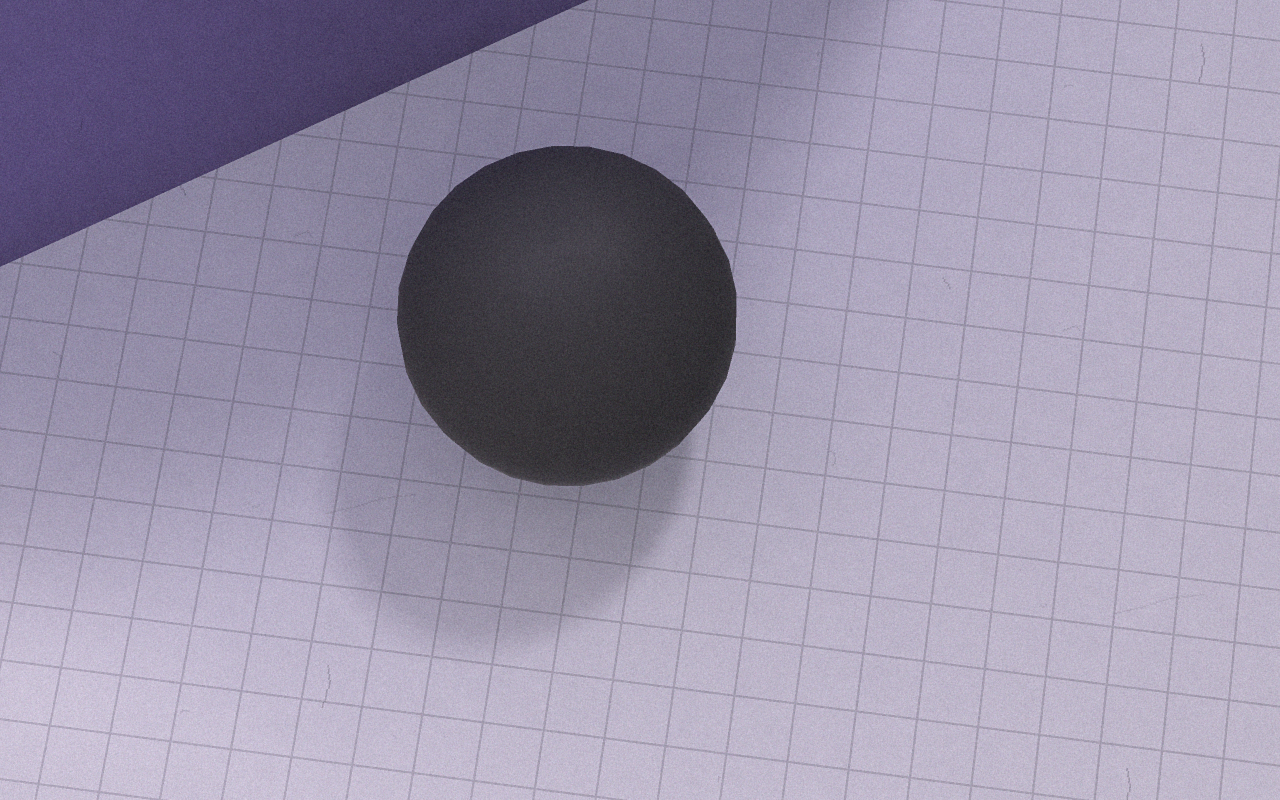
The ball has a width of 6.5 centimetres.
